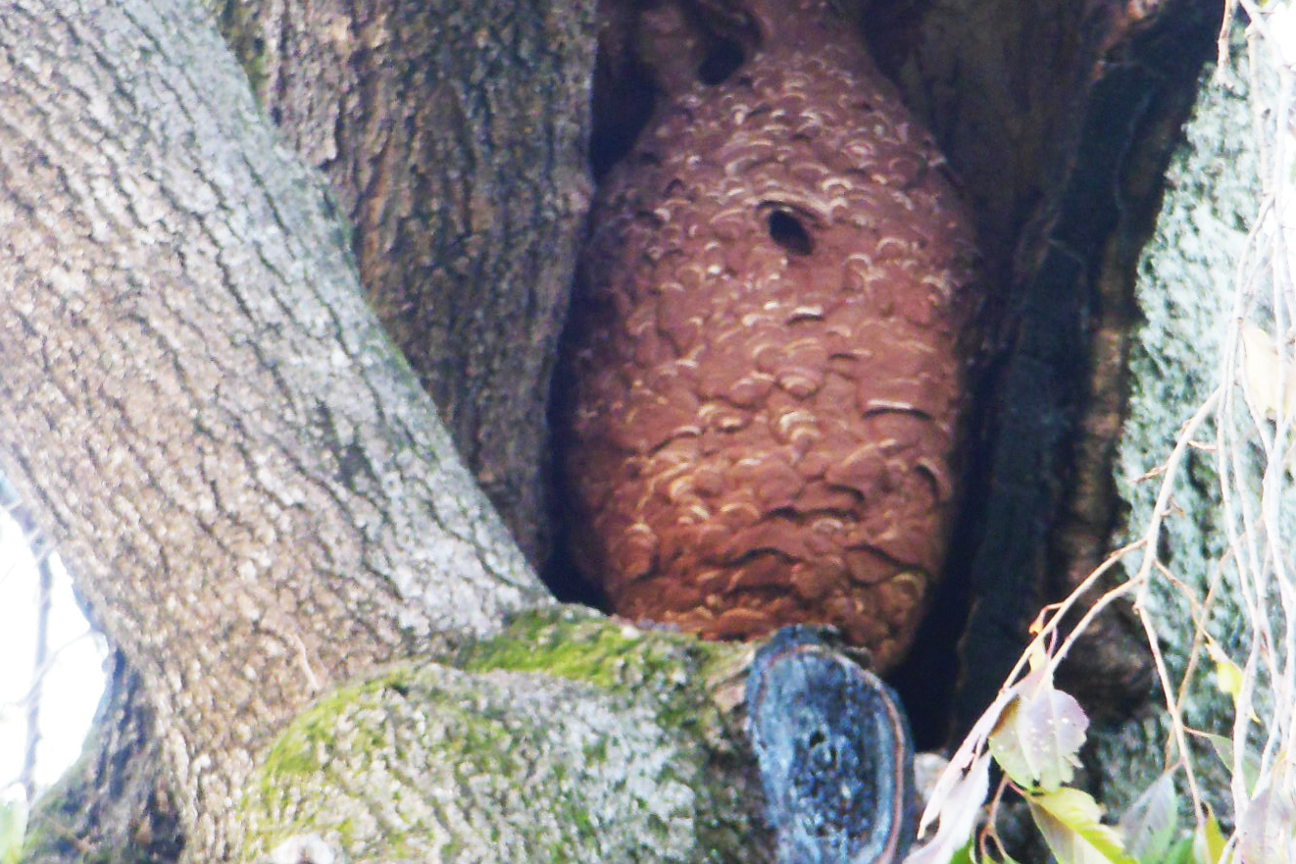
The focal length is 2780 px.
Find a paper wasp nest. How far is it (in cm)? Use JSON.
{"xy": [772, 356], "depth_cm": 186.5}
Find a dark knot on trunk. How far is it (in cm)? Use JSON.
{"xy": [832, 777], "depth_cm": 151.1}
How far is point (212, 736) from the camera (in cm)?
154.8
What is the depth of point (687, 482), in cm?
183.2
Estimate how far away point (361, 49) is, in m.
1.778
